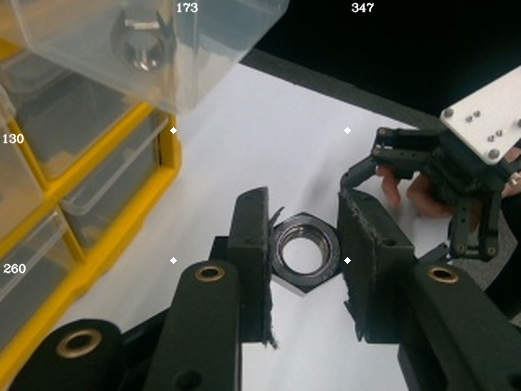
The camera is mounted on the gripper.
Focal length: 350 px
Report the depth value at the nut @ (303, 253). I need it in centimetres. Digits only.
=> 35.3
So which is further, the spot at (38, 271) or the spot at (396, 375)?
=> spot at (396, 375)
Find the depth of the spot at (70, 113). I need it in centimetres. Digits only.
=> 20.8
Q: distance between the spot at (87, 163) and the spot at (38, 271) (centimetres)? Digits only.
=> 8.3
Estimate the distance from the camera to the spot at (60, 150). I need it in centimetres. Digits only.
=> 21.3
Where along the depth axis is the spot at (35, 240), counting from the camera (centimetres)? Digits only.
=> 21.3
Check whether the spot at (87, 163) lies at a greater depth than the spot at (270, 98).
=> no
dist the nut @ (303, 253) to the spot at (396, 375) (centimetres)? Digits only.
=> 13.3
